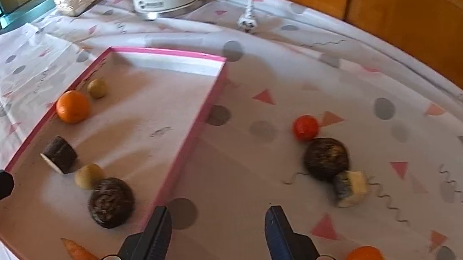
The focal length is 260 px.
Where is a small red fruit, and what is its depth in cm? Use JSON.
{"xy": [306, 127], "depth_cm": 25.6}
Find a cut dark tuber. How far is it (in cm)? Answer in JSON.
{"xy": [61, 155], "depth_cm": 23.1}
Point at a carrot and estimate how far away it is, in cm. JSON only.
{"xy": [80, 255], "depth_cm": 18.0}
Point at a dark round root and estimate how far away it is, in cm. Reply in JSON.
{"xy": [111, 202], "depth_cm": 20.3}
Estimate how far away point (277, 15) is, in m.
0.44
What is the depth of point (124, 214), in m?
0.20
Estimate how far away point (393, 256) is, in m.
0.19
